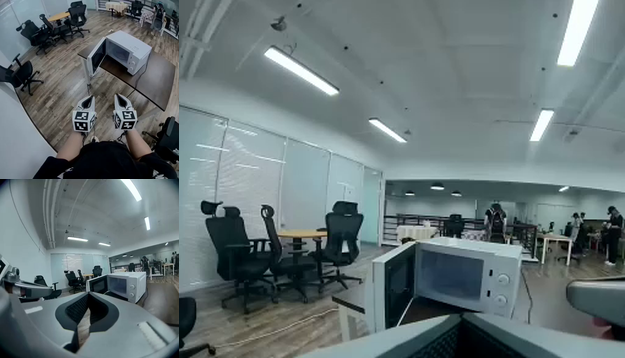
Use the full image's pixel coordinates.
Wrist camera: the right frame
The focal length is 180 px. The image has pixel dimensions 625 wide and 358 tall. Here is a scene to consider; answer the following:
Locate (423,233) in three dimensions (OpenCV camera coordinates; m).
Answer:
(0.470, 1.254, 4.173)

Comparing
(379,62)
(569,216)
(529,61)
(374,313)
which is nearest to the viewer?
(374,313)

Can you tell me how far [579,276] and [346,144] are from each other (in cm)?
628.2

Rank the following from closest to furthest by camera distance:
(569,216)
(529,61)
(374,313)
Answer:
(374,313) → (529,61) → (569,216)

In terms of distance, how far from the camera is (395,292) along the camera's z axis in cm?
52.0

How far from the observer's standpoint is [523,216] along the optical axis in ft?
15.736

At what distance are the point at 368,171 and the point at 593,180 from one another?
630.3cm

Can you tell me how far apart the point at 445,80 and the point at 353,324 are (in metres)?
3.946

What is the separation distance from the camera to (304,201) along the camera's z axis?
3.754 m

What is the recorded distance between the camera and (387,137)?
589.5 cm

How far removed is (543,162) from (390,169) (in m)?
4.502

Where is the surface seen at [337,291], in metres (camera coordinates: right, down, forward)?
(-1.000, 1.518, 2.364)

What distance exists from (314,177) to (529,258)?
18.279 ft

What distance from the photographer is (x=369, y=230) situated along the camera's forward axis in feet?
17.866

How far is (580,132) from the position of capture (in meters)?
3.321

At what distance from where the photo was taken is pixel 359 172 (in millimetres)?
5211

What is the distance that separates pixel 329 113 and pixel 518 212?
5.731m

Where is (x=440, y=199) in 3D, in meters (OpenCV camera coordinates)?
(1.255, 0.645, 6.038)

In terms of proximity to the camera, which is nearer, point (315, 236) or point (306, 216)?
point (315, 236)

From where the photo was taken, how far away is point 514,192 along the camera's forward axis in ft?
16.509

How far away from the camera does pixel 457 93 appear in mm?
3816

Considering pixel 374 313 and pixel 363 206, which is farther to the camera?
pixel 363 206
